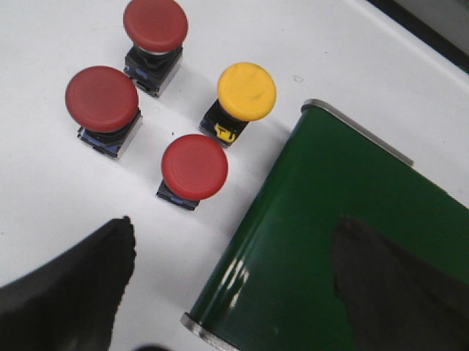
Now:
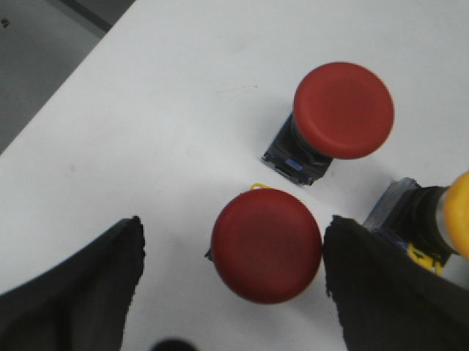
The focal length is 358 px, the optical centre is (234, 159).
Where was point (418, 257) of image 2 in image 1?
[221, 131]
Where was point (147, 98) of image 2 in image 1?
[36, 30]
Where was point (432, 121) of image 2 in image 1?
[251, 58]
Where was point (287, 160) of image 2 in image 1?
[136, 69]
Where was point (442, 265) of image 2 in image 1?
[236, 136]
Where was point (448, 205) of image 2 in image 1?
[219, 82]
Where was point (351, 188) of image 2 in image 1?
[193, 100]
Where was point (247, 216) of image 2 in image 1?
[88, 80]
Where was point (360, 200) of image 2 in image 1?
[199, 108]
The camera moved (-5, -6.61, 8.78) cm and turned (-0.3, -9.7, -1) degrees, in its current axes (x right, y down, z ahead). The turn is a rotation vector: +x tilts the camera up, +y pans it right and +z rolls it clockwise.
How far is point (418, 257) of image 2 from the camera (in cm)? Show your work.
Same point in image 1: (221, 131)
Lens distortion: small
Corrected for the turn = (221, 131) rotated by (0.3, 9.7, 1) degrees = (282, 129)
Shift in x = 282 - 418 = -136 px
Pixels from centre = 282 - 234 = 48 px
Depth = (focal length * move right - pixels from centre * move ahead) / shift = (358 * (-5) - 48 * 8.78) / (-136) = (-1790 - 421.44) / (-136) = -2211.44 / (-136) = 16.3 cm
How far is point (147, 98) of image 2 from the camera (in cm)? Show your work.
Same point in image 1: (36, 30)
Lens distortion: small
Corrected for the turn = (36, 30) rotated by (0.3, 9.7, 1) degrees = (111, 35)
Shift in y = 35 - 98 = -63 px
Pixels from centre = 35 - 159 = -124 px
Depth = (focal length * move down - pixels from centre * move ahead) / shift = (358 * (-6.61) - (-124) * 8.78) / (-63) = (-2366.38 - (-1088.72)) / (-63) = -1277.66 / (-63) = 20.3 cm
